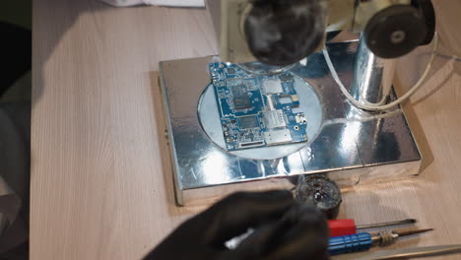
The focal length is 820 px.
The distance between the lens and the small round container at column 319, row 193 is 0.608 m.
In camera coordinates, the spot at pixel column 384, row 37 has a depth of 0.538 m.
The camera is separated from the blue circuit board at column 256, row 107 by 0.639 m.
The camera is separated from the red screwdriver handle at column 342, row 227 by 0.592 m.
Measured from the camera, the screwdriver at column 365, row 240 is 0.587 m away.
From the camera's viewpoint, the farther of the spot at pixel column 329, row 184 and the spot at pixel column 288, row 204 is the spot at pixel column 329, row 184.
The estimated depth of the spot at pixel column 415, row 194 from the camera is 0.628 m.
